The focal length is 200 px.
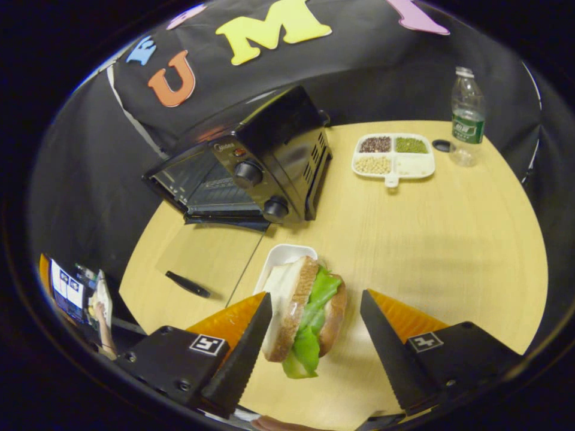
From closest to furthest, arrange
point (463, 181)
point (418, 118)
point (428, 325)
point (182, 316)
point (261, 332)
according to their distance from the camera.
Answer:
point (428, 325)
point (261, 332)
point (463, 181)
point (182, 316)
point (418, 118)

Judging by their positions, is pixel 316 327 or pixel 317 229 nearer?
pixel 316 327

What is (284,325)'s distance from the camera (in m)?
0.113

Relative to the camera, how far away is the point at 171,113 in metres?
0.579

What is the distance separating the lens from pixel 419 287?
164 mm

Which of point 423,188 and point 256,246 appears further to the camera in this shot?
point 256,246

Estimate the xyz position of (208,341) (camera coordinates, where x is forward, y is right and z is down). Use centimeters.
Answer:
(6.4, -3.9, 6.5)

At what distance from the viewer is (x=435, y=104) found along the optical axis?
31.8 cm

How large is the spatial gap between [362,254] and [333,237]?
0.052 meters

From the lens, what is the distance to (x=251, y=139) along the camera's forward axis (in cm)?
18.9

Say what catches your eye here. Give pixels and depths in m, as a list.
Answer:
- sandwich [303,315]: 0.118 m

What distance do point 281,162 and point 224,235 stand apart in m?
0.232

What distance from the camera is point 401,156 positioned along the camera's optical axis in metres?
0.281

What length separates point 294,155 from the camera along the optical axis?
0.258 metres

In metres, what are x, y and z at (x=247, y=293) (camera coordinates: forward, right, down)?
(0.271, -0.065, 0.134)

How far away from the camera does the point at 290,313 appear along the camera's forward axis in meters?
0.118

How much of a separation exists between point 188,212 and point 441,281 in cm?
53.1

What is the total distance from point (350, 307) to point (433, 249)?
0.131m
